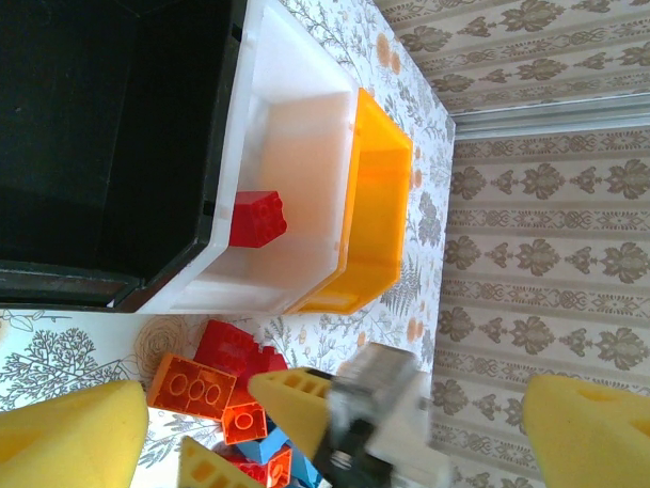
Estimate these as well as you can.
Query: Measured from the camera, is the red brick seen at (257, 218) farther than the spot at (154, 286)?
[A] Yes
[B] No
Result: [A] Yes
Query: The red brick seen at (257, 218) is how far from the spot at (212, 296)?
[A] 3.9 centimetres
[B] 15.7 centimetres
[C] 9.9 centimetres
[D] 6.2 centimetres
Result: [D] 6.2 centimetres
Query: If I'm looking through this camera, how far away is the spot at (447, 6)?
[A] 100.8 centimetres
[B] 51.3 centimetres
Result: [B] 51.3 centimetres
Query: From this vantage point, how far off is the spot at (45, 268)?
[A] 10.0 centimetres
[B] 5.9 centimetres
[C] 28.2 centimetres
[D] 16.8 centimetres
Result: [D] 16.8 centimetres
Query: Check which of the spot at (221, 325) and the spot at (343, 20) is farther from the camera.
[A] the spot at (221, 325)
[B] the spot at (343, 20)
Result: [B] the spot at (343, 20)
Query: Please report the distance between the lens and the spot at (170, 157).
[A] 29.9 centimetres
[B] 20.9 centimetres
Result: [B] 20.9 centimetres
